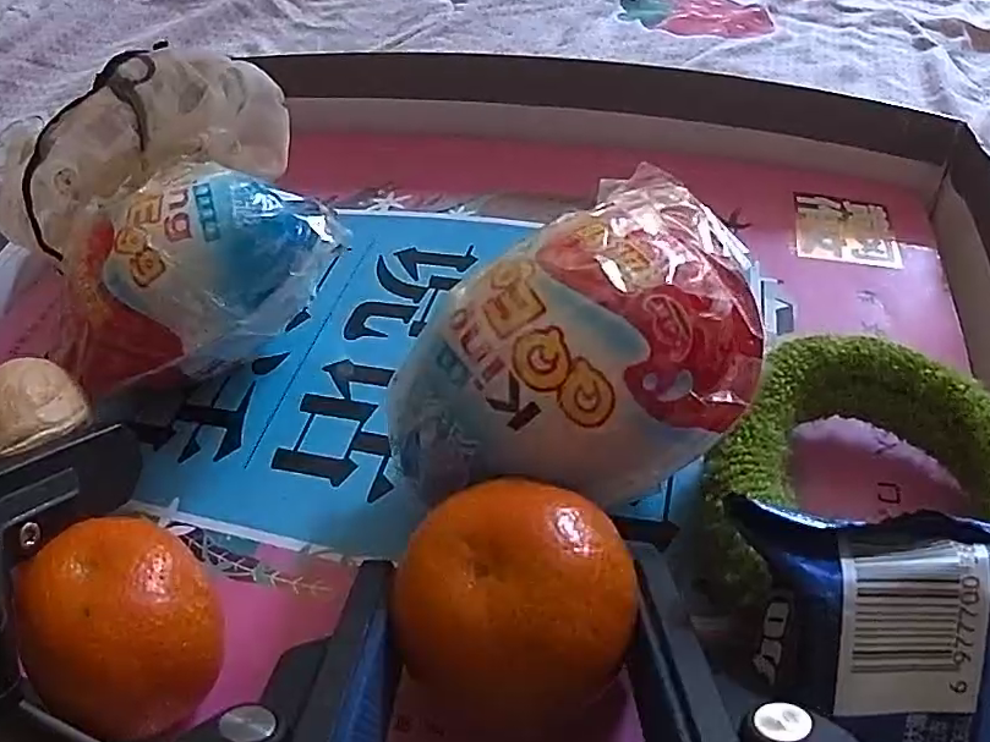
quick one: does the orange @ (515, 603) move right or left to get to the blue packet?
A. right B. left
A
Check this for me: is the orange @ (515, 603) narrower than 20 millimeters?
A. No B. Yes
A
